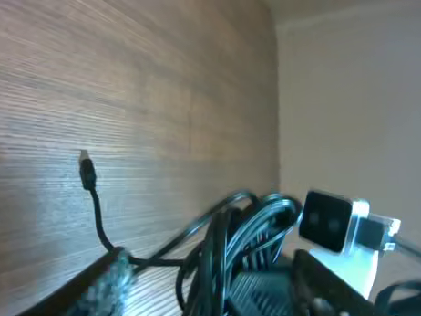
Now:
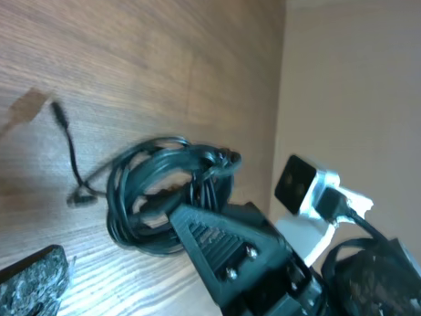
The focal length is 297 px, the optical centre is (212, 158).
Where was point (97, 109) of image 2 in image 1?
[99, 163]
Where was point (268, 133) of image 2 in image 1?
[272, 156]
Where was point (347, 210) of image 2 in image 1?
moved
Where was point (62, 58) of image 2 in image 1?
[61, 118]
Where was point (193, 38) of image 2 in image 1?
[190, 76]
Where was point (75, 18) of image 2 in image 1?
[71, 76]
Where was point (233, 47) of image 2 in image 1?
[230, 77]
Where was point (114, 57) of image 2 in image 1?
[113, 108]
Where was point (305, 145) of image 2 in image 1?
[311, 164]
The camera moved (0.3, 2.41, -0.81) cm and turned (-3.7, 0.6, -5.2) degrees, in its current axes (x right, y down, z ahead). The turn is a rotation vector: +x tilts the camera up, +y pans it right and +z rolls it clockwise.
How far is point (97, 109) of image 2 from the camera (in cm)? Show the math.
Match in image 1: (99, 163)
Lens distortion: small
Without the rotation = (99, 163) rotated by (3.7, -0.6, 5.2) degrees = (96, 133)
Shift in y = 133 - 109 = 24 px
Pixels from centre = 133 - 158 = -25 px
Depth = (focal length * move down - pixels from centre * move ahead) / shift = (297 * 2.41 - (-25) * (-0.81)) / 24 = (715.77 - 20.25) / 24 = 695.52 / 24 = 29.0 cm
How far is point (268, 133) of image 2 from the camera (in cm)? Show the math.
Match in image 1: (272, 156)
Lens distortion: small
Without the rotation = (272, 156) rotated by (3.7, -0.6, 5.2) degrees = (270, 142)
Shift in y = 142 - 133 = 9 px, too small to triangulate
Depth by eye ~ 76.9 cm
